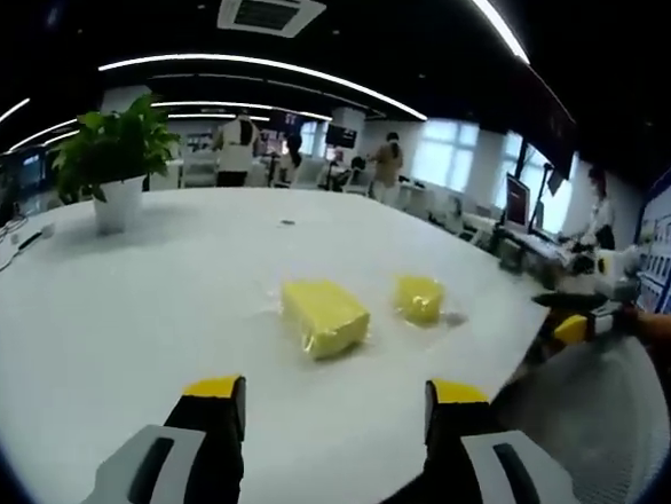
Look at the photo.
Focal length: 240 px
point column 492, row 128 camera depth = 368 centimeters
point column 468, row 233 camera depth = 221 centimeters
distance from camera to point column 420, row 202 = 476 centimeters
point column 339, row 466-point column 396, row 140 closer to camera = Point column 339, row 466
